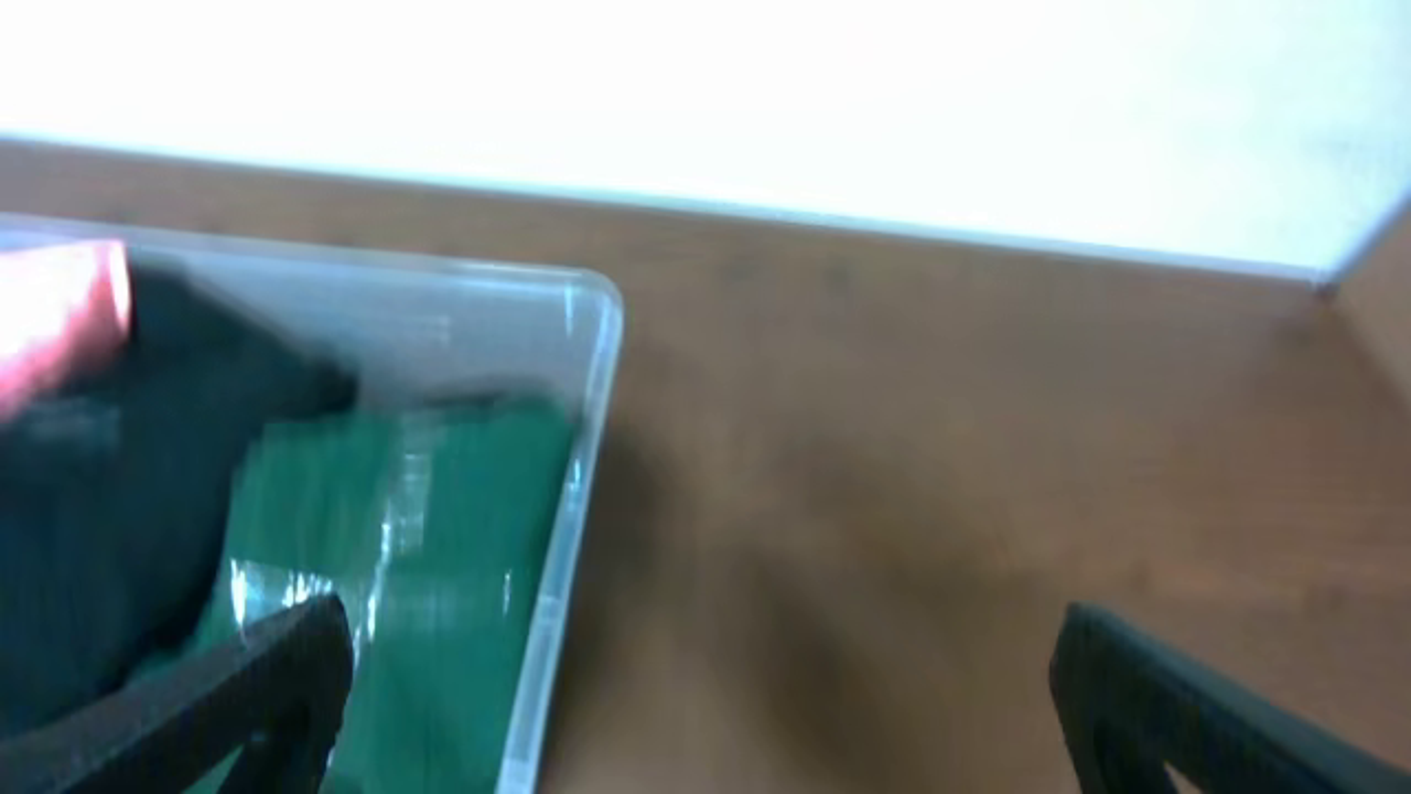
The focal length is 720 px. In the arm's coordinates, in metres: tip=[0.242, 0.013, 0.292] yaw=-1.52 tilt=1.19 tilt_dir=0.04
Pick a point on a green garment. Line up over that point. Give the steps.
Green garment: at (393, 508)
Going straight down, the gripper lands: below the image
Offset right in the image ≈ -0.114 m
Offset up in the image ≈ 0.119 m
Image right, in the arm's axes = (cos(yaw), sin(yaw)) = (cos(-1.52), sin(-1.52)) = (0.051, -0.999)
Image up, in the arm's axes = (-sin(yaw), cos(yaw)) = (0.999, 0.051)
Move = offset right × image right + offset up × image up = -0.114 × (0.051, -0.999) + 0.119 × (0.999, 0.051) = (0.113, 0.120) m
Goal = tip + move = (0.242, 0.013) + (0.113, 0.120) = (0.355, 0.133) m
Distance to move = √(0.113² + 0.120²) = 0.165 m
Lined up to begin with (within 0.02 m)? 0.165 ≥ 0.02, so no
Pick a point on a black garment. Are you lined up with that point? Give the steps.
Black garment: at (120, 451)
Going straight down, the gripper lands: below the image
Offset right in the image ≈ -0.229 m
Offset up in the image ≈ 0.139 m
Image right, in the arm's axes = (cos(yaw), sin(yaw)) = (cos(-1.52), sin(-1.52)) = (0.051, -0.999)
Image up, in the arm's axes = (-sin(yaw), cos(yaw)) = (0.999, 0.051)
Move = offset right × image right + offset up × image up = -0.229 × (0.051, -0.999) + 0.139 × (0.999, 0.051) = (0.127, 0.236) m
Goal = tip + move = (0.242, 0.013) + (0.127, 0.236) = (0.369, 0.249) m
Distance to move = √(0.127² + 0.236²) = 0.268 m
Lined up (within 0.02 m)? 0.268 ≥ 0.02, so no
